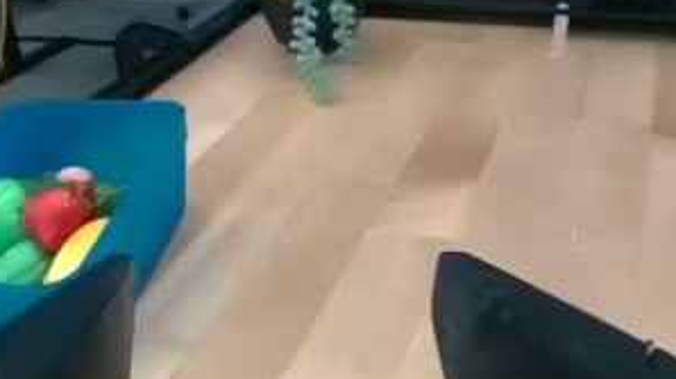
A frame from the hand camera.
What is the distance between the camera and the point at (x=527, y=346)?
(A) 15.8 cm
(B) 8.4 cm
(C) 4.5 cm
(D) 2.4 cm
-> B
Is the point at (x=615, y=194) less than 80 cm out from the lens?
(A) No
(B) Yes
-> B
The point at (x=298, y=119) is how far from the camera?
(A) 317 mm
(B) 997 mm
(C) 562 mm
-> C
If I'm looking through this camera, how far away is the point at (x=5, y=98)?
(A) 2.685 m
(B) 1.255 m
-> A
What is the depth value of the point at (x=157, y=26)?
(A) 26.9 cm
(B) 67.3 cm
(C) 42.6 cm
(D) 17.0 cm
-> B
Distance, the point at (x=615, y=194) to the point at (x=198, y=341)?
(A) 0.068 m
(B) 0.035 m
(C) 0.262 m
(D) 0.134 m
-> C
